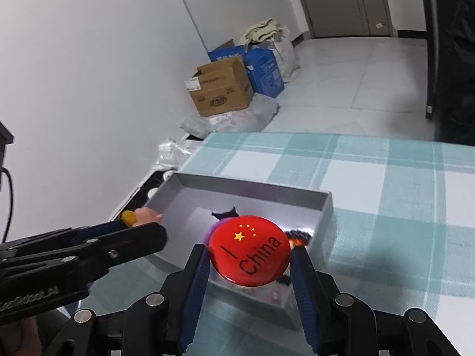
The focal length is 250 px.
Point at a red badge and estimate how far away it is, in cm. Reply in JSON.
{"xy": [249, 249], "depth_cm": 12.2}
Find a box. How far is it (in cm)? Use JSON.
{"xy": [220, 86], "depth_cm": 108.0}
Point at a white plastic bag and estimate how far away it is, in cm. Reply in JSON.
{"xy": [254, 118], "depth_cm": 113.5}
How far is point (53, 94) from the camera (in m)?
0.68
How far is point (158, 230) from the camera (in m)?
0.15
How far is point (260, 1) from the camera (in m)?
1.55
